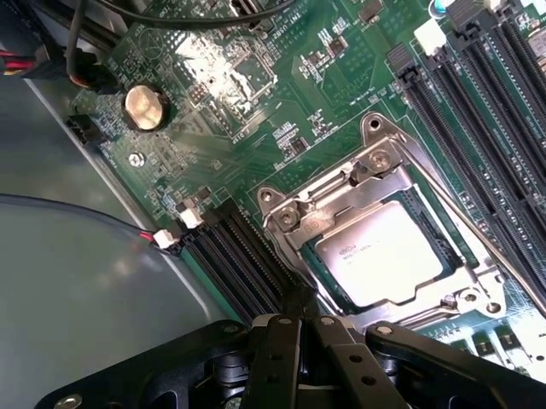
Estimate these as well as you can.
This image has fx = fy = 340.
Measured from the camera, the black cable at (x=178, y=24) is 12 cm away.
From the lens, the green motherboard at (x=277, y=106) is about 14 cm away.
